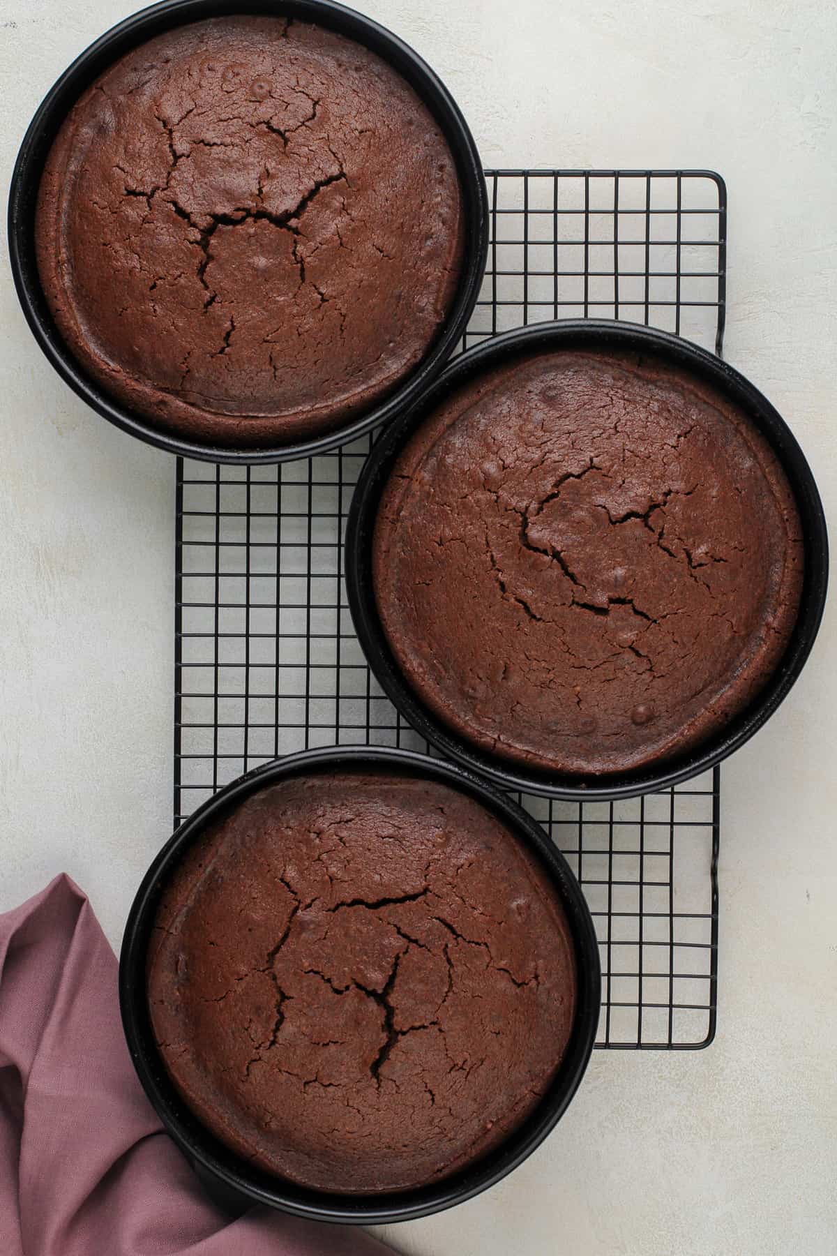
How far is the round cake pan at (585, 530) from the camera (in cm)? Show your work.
Edge pixels: (343, 560), (827, 560)
Actual size ≈ 21.7 cm
Size in pixels = 827 − 343 = 484 px
Focal length ≈ 2820 px
Distance = focal length × actual size ÷ size in pixels = 2820 × 21.7 ÷ 484 = 126.4 cm
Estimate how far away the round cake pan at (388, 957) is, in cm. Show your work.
Edge pixels: (118, 987), (600, 987)
Actual size ≈ 21.6 cm
Size in pixels = 600 − 118 = 482 px
Distance = focal length × actual size ÷ size in pixels = 2820 × 21.6 ÷ 482 = 126.4 cm
